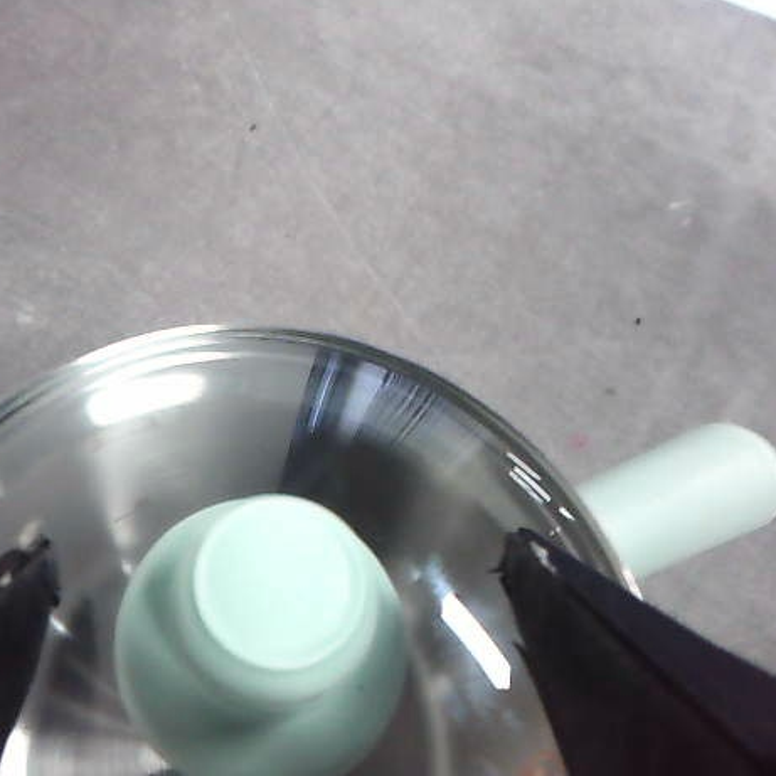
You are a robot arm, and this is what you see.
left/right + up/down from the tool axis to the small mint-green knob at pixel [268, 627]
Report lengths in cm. left: 0.3, down: 0.2
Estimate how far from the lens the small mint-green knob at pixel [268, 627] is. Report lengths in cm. 11.0
